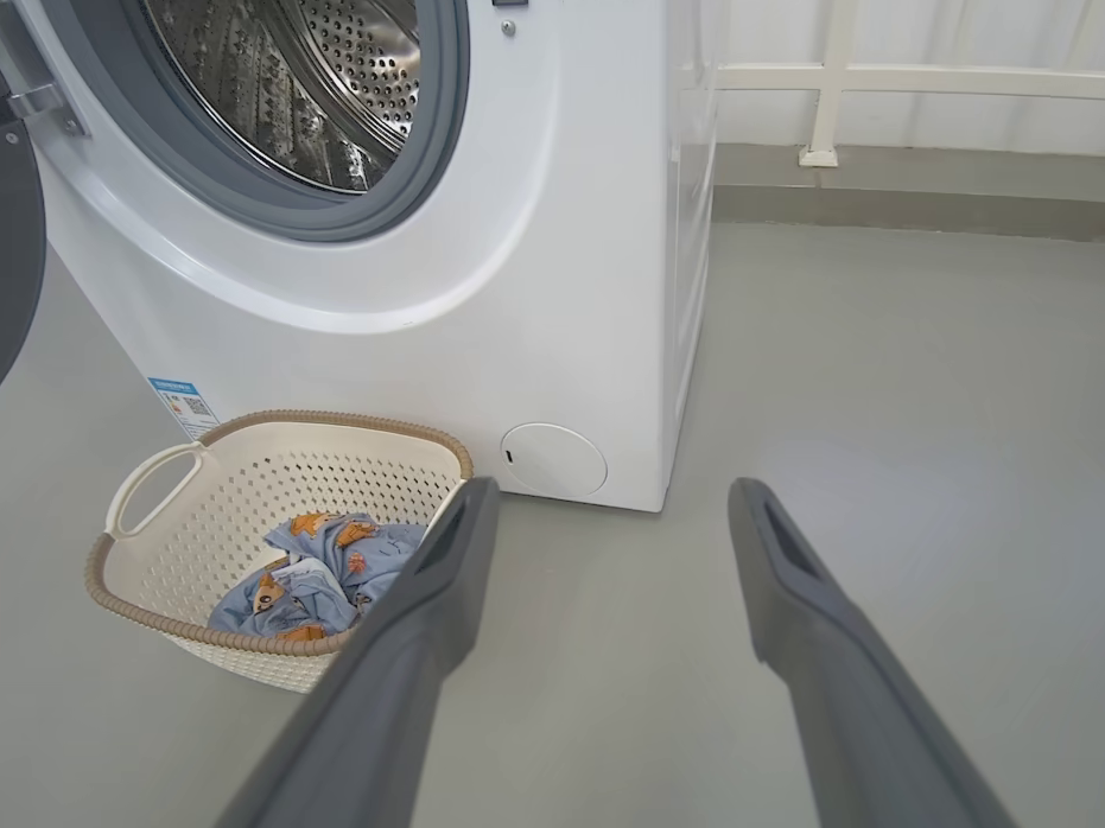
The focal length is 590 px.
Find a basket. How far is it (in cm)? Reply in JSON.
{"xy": [286, 462], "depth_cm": 57.2}
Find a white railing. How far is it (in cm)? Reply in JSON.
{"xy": [834, 76], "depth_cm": 97.3}
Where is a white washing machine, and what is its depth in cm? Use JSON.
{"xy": [375, 260], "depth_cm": 46.2}
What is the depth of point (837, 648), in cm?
7.0
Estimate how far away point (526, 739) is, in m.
0.43
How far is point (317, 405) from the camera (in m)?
0.57
